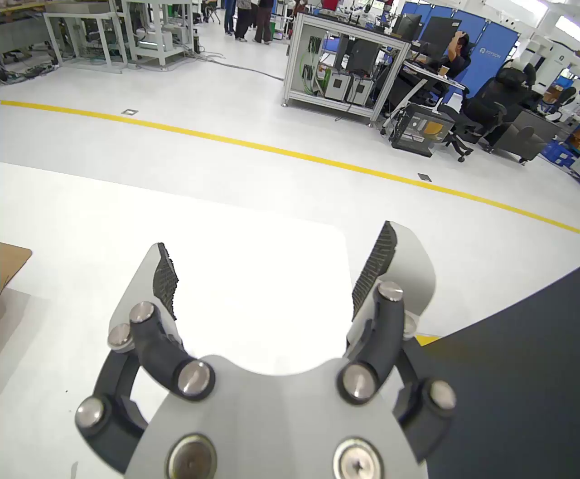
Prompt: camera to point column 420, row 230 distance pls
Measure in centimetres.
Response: about 152.9 centimetres

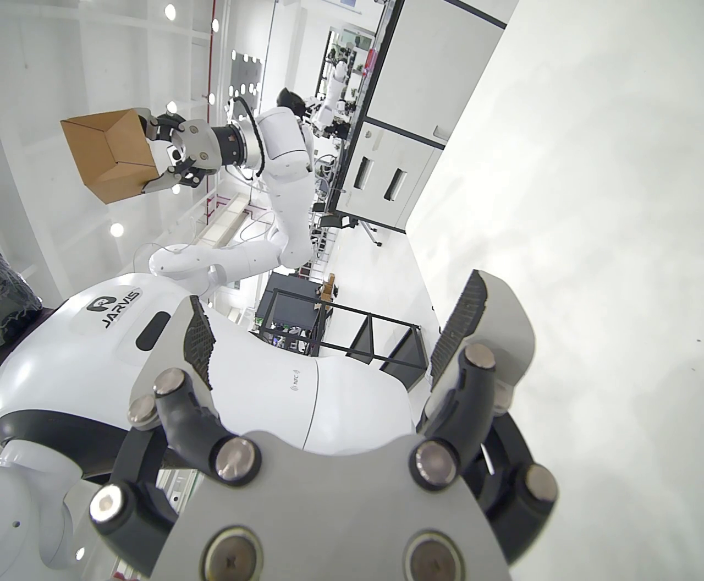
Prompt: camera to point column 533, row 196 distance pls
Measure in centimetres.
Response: about 35.8 centimetres

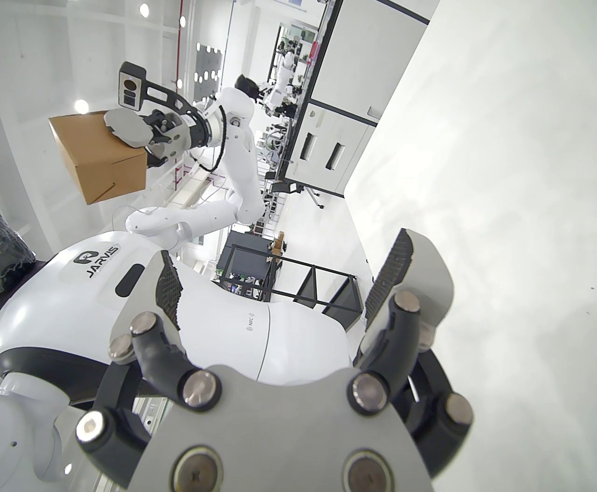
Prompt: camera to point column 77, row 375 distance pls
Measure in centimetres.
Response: about 29.4 centimetres

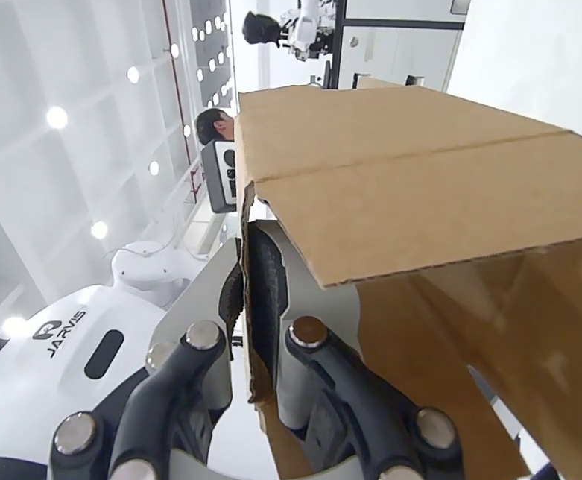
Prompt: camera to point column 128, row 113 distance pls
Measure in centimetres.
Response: about 532.8 centimetres

